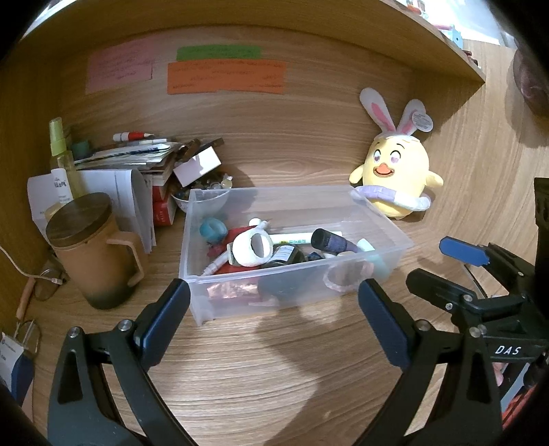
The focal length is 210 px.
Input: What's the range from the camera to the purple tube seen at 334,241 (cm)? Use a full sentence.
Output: The distance from the camera to the purple tube seen at 334,241 is 25.3 centimeters.
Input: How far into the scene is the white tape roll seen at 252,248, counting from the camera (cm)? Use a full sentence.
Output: The depth of the white tape roll seen at 252,248 is 22.3 centimeters.
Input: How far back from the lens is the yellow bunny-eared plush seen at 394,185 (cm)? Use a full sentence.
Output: In this image, the depth of the yellow bunny-eared plush seen at 394,185 is roughly 34.5 centimeters.
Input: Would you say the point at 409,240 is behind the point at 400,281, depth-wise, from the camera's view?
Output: no
